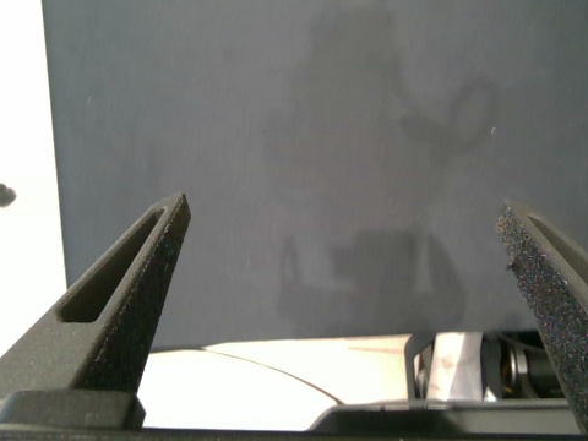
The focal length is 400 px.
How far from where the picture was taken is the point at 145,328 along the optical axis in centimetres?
9.1

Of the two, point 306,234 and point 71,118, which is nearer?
point 306,234

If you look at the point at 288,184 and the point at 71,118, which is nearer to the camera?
the point at 288,184

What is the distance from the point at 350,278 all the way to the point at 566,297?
21.0 centimetres

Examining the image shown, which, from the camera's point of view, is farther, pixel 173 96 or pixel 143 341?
pixel 173 96

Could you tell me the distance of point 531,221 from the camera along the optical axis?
10.8 cm

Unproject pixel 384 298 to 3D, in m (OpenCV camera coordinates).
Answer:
(0.066, 0.057, 0.289)

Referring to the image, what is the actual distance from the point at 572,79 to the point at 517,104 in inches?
1.57

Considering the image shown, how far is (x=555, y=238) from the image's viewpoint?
102 mm

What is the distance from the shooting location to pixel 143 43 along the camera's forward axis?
12.72 inches

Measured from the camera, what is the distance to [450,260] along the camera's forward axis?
28.0cm

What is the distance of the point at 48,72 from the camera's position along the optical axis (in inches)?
13.37

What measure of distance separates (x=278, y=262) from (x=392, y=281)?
3.39 inches

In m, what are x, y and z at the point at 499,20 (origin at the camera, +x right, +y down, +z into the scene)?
(0.145, -0.142, 0.273)

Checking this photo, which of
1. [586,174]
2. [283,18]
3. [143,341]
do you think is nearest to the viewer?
[143,341]

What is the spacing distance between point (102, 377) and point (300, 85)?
26.5 centimetres

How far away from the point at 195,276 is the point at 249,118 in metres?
0.13

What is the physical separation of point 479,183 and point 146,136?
25.8cm

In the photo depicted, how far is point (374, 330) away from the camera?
29.1 cm

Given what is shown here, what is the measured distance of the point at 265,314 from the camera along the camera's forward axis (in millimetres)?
307

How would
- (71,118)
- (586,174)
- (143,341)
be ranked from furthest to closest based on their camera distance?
(71,118), (586,174), (143,341)

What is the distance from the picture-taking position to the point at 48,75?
0.34 metres

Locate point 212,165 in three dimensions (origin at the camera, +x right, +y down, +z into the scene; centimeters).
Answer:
(-6.3, -4.3, 31.4)
